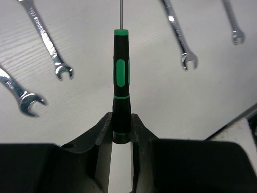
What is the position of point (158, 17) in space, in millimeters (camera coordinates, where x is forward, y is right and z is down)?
(263, 53, -138)

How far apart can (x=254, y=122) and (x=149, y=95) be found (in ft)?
0.87

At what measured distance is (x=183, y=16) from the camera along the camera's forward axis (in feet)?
0.90

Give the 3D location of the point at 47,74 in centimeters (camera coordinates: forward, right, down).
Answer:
(22.8, -11.7, -3.6)

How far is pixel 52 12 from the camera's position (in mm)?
221

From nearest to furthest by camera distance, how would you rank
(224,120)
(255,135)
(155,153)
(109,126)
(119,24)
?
(155,153), (109,126), (119,24), (224,120), (255,135)

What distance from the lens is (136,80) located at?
0.27m

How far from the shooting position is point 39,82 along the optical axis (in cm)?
22.7

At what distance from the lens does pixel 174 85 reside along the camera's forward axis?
28.6 cm

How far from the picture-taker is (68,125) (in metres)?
0.24

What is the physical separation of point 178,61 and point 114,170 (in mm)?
224

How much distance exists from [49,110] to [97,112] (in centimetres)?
7.3

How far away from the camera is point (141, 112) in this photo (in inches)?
10.81

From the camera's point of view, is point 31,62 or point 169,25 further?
point 169,25

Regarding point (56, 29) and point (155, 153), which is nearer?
point (155, 153)

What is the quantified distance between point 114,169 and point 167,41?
0.794 ft

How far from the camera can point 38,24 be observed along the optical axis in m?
0.22
